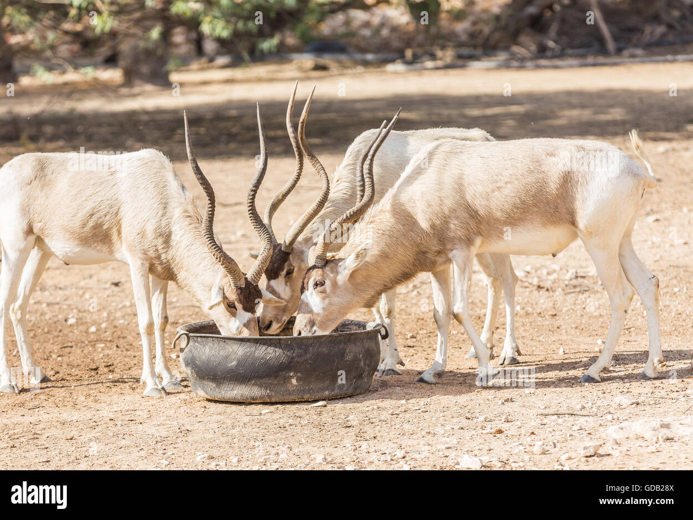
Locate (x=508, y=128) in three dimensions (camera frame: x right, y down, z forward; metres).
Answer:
(3.38, -2.75, 19.37)

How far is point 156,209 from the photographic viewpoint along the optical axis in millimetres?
7981

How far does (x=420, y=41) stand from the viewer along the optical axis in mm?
36045

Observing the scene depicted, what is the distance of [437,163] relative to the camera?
25.4ft

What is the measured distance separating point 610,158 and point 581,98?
53.6 ft

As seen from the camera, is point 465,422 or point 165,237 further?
point 165,237

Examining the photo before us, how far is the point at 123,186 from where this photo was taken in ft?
26.7

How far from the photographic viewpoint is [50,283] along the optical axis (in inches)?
463

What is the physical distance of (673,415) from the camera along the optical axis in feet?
19.9

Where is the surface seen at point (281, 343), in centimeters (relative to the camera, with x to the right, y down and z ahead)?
(-47, 61, 671)

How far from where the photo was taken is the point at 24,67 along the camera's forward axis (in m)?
36.4

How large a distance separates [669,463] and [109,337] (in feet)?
20.8

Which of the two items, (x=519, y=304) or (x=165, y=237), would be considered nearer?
(x=165, y=237)

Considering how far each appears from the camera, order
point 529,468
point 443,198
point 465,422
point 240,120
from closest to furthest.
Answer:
point 529,468
point 465,422
point 443,198
point 240,120

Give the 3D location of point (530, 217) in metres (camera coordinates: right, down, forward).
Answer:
(1.47, -0.34, 7.39)

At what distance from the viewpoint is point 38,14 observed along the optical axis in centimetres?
1786

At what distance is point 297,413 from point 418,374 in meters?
1.63

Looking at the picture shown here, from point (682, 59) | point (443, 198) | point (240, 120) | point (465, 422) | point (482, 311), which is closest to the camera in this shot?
point (465, 422)

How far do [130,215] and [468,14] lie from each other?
31891 mm

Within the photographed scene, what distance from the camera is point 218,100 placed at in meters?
25.8

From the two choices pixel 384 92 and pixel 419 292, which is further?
pixel 384 92

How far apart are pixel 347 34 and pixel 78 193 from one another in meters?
12.6

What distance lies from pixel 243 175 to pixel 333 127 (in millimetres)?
4983
